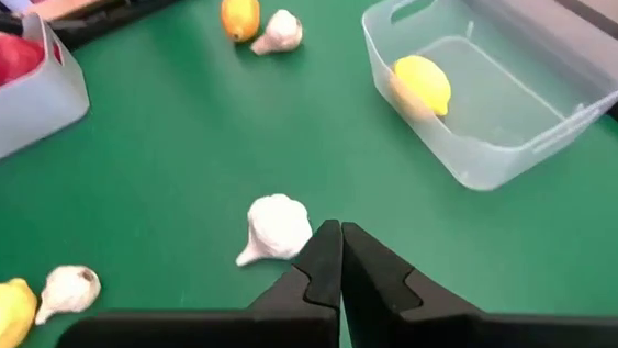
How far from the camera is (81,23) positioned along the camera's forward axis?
0.538 metres

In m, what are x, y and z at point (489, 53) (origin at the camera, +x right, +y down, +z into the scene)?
(0.196, -0.131, 0.385)

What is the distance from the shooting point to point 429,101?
13.08 inches

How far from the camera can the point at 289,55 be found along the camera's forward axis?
447 millimetres

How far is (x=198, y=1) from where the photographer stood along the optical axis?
54.4cm

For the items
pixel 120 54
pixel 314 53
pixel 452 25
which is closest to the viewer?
pixel 452 25

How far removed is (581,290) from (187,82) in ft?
1.496

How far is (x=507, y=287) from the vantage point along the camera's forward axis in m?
0.272

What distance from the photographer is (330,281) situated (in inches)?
2.66

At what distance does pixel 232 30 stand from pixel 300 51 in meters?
0.089

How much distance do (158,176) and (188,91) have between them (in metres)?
0.122

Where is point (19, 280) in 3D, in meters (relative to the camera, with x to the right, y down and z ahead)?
(-0.266, 0.098, 0.325)

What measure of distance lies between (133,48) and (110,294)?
1.163 feet

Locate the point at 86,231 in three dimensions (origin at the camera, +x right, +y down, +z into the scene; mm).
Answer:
(-232, 59, 370)

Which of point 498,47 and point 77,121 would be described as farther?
point 77,121

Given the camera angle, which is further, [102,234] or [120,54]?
[120,54]

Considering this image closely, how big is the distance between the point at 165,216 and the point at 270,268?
12.7 centimetres

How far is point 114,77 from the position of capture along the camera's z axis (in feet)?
1.609

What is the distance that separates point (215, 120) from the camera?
41.4cm

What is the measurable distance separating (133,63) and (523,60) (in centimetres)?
48.5

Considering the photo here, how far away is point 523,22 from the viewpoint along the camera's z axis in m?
0.330

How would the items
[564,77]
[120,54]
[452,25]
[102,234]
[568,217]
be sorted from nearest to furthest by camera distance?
1. [568,217]
2. [564,77]
3. [102,234]
4. [452,25]
5. [120,54]

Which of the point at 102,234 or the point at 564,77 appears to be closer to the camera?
the point at 564,77
